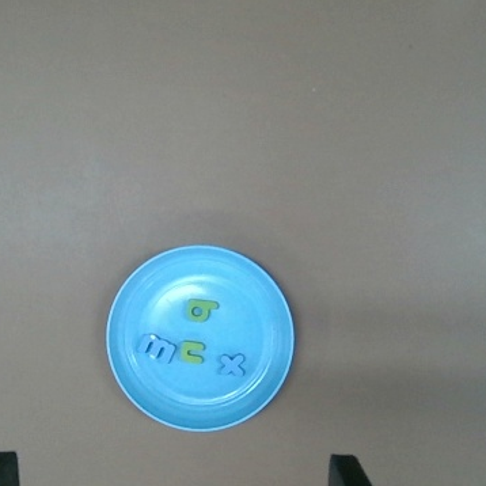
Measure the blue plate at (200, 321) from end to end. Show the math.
Real size: about 19.8 cm
Edges: (107, 338), (293, 338)
Size in the image = 293 - 107 = 186 px
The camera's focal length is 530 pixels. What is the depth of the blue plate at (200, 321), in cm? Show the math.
Depth = focal length * real size / size in the image = 530 * 19.8 / 186 = 56.4 cm
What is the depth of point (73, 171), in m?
0.581
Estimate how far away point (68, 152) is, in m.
0.580
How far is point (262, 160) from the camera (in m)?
0.572
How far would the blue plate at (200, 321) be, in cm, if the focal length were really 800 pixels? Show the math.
Depth = focal length * real size / size in the image = 800 * 19.8 / 186 = 85.2 cm
